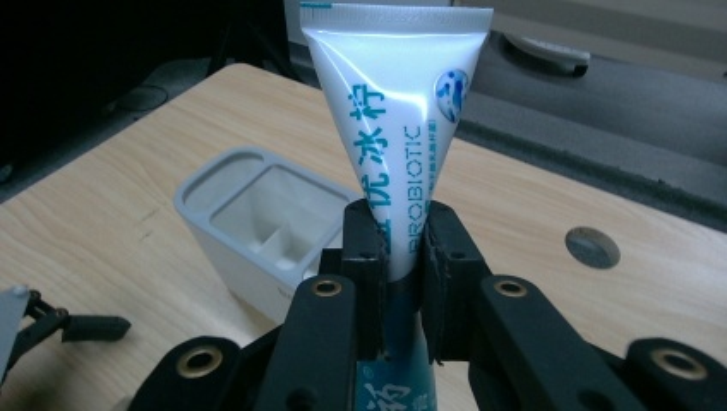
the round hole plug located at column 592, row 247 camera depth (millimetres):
368
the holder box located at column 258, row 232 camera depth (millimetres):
293
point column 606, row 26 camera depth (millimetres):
1089
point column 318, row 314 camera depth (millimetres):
63
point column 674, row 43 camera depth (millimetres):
1033
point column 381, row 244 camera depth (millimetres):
84
